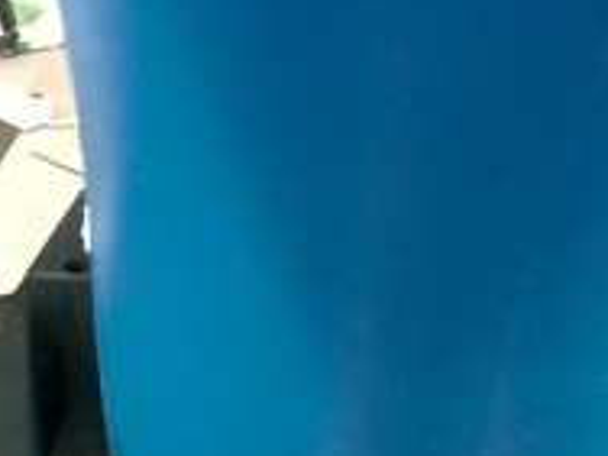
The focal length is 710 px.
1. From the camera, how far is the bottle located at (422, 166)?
Maybe 4.5 cm.
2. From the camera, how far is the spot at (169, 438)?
Maybe 6.3 cm.
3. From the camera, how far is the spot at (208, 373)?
Maybe 5.7 cm.
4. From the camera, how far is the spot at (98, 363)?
Maybe 7.2 cm.
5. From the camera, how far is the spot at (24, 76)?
Maybe 184.2 cm.
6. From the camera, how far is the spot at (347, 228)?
Maybe 4.7 cm.
